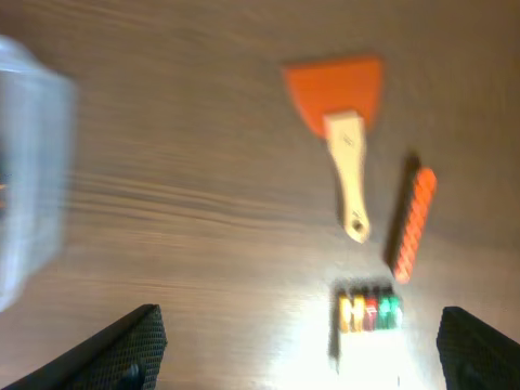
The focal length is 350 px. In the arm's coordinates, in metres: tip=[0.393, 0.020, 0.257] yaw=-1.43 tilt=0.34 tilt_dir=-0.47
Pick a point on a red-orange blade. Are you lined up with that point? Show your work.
Red-orange blade: at (335, 86)
Going straight down, the gripper lands at: (245, 189)
Offset right in the picture ≈ 0.091 m
Offset up in the picture ≈ 0.103 m
Picture right, in the arm's axes = (cos(yaw), sin(yaw)) = (cos(-1.43), sin(-1.43)) = (0.140, -0.990)
Picture up, in the arm's axes = (-sin(yaw), cos(yaw)) = (0.990, 0.140)
Move = offset right · picture right + offset up · picture up = 0.091 · (0.140, -0.990) + 0.103 · (0.990, 0.140) = (0.115, -0.076) m
Goal = tip + move = (0.393, 0.020) + (0.115, -0.076) = (0.508, -0.056) m
Distance to move = √(0.115² + (-0.076)²) = 0.138 m
Lined up (within 0.02 m)? 0.138 ≥ 0.02, so no
